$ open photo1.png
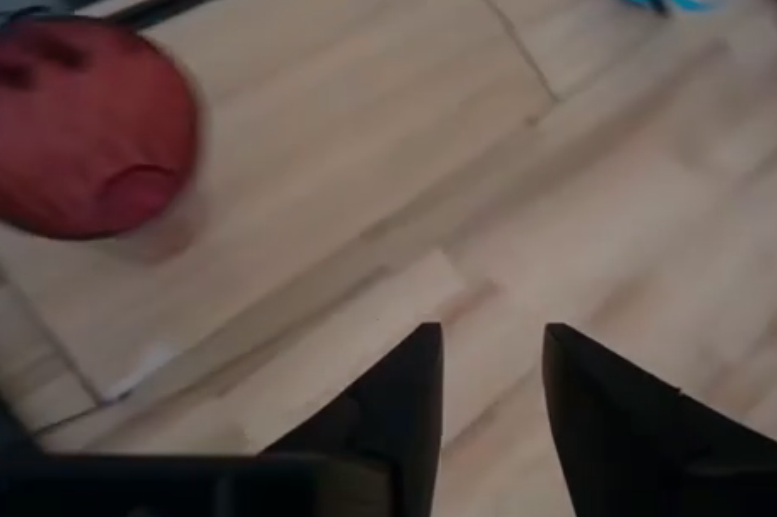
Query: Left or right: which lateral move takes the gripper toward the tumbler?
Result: left
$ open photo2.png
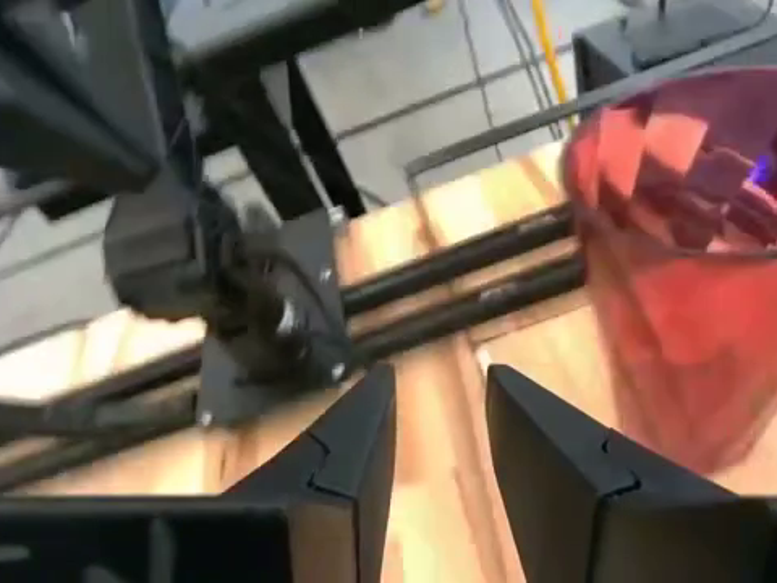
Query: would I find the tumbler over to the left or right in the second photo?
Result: right
